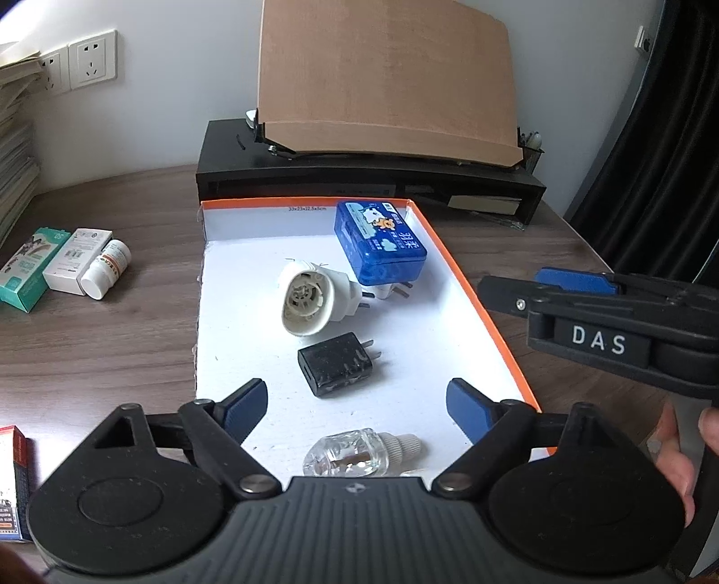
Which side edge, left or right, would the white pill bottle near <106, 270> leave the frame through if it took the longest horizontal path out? Right.
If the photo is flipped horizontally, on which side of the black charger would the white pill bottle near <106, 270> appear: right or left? Right.
